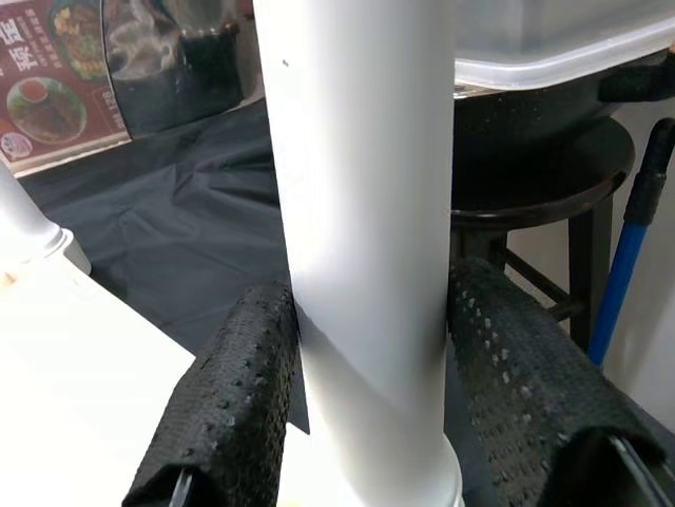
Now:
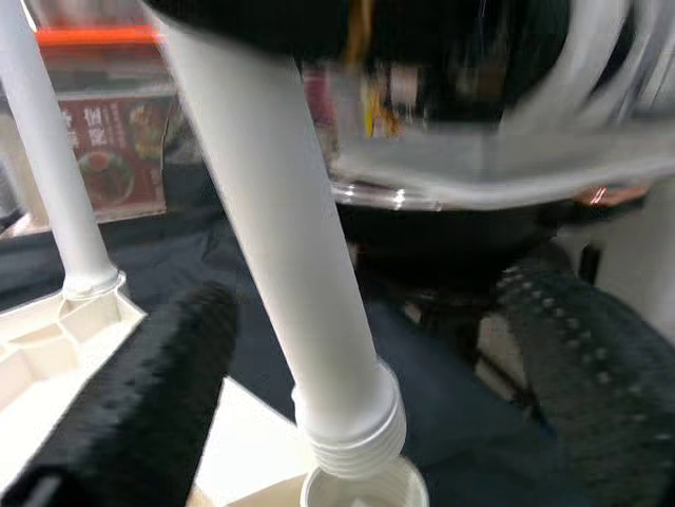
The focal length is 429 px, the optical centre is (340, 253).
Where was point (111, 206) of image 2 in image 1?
[65, 144]
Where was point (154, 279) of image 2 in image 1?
[118, 233]
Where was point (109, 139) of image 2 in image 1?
[38, 59]
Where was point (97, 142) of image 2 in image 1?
[25, 64]
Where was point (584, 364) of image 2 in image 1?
on the gripper
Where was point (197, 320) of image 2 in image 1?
on the gripper
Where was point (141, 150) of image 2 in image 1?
[83, 68]
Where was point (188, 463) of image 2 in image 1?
on the gripper
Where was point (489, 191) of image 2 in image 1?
[537, 63]
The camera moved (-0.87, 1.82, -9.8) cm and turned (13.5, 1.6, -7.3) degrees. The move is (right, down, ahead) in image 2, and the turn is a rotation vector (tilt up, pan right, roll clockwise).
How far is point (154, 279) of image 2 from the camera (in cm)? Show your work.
Same point in image 1: (118, 233)
Lens distortion: small
Corrected for the turn = (118, 233) rotated by (-13.5, -1.6, 7.3) degrees = (98, 305)
Disparity in x = 98 - 154 = -56 px
Pixels from centre = 98 - 340 = -242 px
Depth = (focal length * move right - pixels from centre * move ahead) / disparity = (429 * (-0.87) - (-242) * (-9.8)) / (-56) = (-373.23 - 2371.6) / (-56) = -2744.83 / (-56) = 49.0 cm
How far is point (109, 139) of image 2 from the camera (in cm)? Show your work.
Same point in image 1: (38, 59)
Lens distortion: small
Corrected for the turn = (38, 59) rotated by (-13.5, -1.6, 7.3) degrees = (65, 134)
Disparity in x = 65 - 109 = -44 px
Pixels from centre = 65 - 340 = -275 px
Depth = (focal length * move right - pixels from centre * move ahead) / disparity = (429 * (-0.87) - (-275) * (-9.8)) / (-44) = (-373.23 - 2695) / (-44) = -3068.23 / (-44) = 69.7 cm
